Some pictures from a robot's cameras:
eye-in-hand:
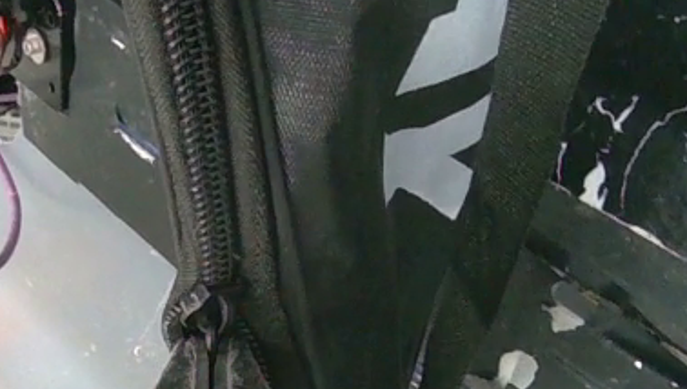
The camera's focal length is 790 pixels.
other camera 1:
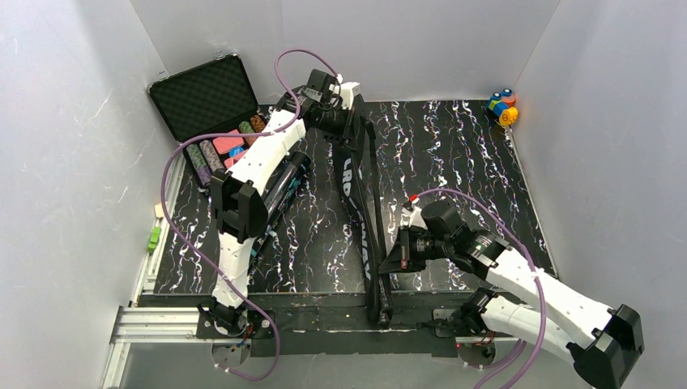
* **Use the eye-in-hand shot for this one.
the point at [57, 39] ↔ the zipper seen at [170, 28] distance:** 332 mm
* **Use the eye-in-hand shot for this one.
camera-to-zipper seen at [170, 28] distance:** 105 mm
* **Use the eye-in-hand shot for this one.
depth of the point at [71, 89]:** 423 mm
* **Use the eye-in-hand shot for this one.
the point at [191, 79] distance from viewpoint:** 110 mm
